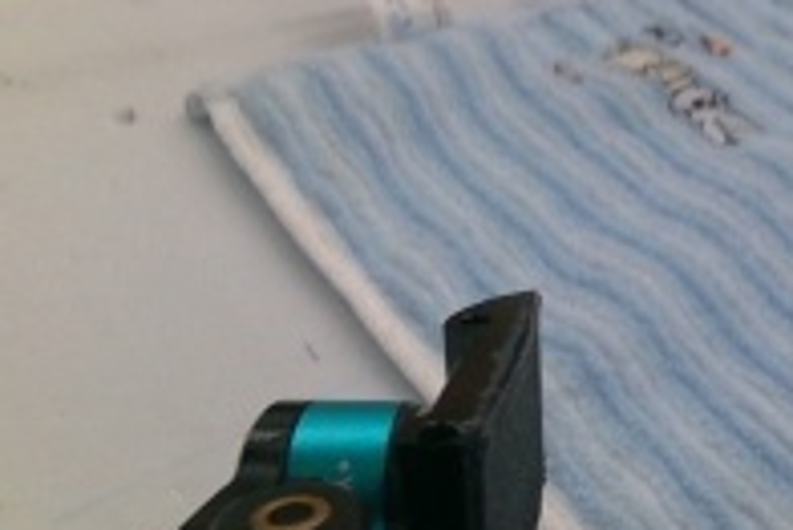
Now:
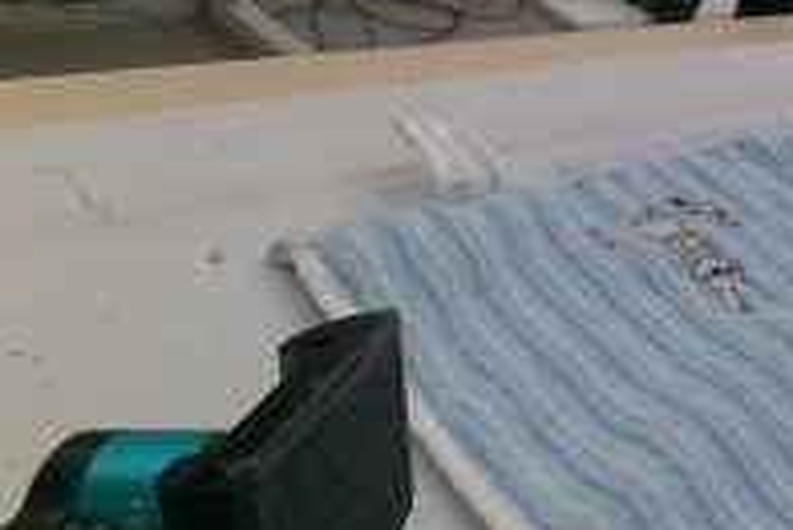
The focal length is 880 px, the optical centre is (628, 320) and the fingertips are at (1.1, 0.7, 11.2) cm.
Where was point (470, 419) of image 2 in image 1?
[403, 273]
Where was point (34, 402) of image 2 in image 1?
out of view
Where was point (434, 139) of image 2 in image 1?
out of view
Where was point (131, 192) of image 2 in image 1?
[34, 52]
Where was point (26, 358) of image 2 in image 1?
out of view
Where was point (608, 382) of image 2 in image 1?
[566, 226]
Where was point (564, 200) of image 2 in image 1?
[525, 35]
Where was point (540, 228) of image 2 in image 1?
[494, 65]
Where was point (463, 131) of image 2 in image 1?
out of view
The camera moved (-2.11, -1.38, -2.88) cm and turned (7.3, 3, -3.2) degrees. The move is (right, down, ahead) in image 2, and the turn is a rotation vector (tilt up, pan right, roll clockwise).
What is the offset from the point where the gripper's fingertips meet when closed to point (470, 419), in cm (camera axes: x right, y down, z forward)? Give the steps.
Same point in image 1: (403, 273)
Lens distortion: small
Without the rotation = (403, 273) rotated by (-7.3, -3, 3.2) degrees = (353, 371)
Parallax in x = 353 - 470 = -117 px
Pixels from centre = 353 - 628 = -275 px
Depth = (focal length · move right - pixels from centre · move ahead) / parallax = (880 · (-2.11) - (-275) · (-2.88)) / (-117) = (-1856.8 - 792) / (-117) = -2648.8 / (-117) = 22.6 cm
Right of the camera = (x - centre x) · depth / focal length = (470 - 628) · 22.6 / 880 = -4.1 cm
Down from the camera = (y - centre y) · depth / focal length = (419 - 320) · 22.6 / 880 = 2.5 cm
From the fingertips = (right, down, depth) - fingertips = (-4.1, 2.5, 22.6) - (1.1, 0.7, 11.2) = (-5.2, 1.8, 11.4) cm
Between the fingers? no
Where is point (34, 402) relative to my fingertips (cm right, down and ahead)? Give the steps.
Same point in image 1: out of view, so can't triangulate
Depth by eye ≈ 20.1 cm
Right of the camera = (x - centre x) · depth / focal length = (34 - 628) · 20.1 / 880 = -13.6 cm
Down from the camera = (y - centre y) · depth / focal length = (402 - 320) · 20.1 / 880 = 1.9 cm
From the fingertips = (right, down, depth) - fingertips = (-13.6, 1.9, 20.1) - (1.1, 0.7, 11.2) = (-14.7, 1.2, 8.9) cm
Between the fingers? no
